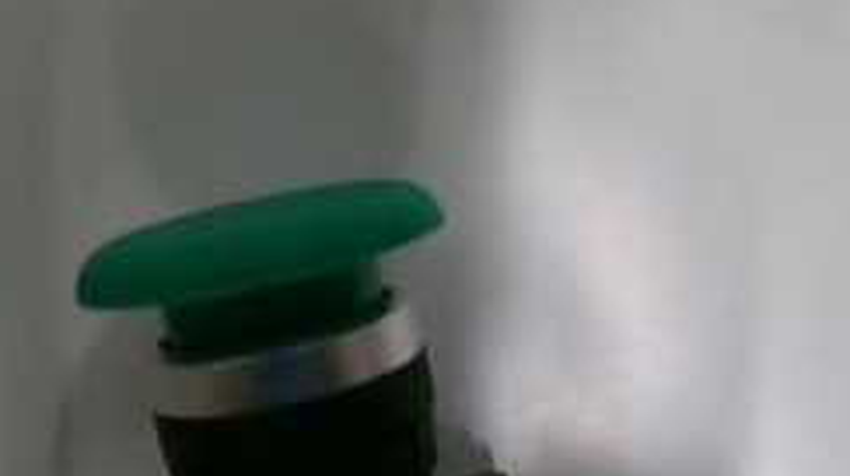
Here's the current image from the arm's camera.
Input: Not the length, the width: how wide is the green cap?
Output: It's about 0.015 m across.
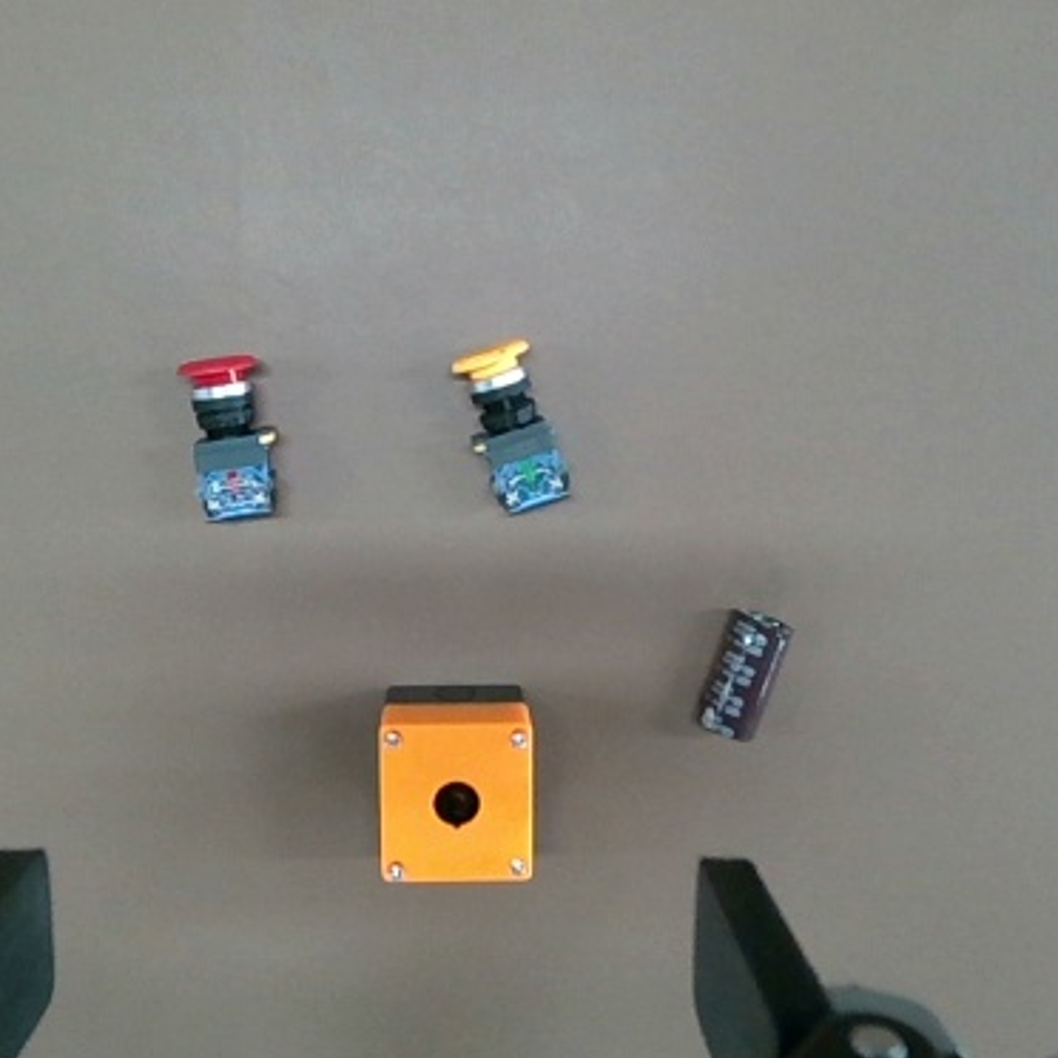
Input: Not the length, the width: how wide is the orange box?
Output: It's about 0.069 m across.
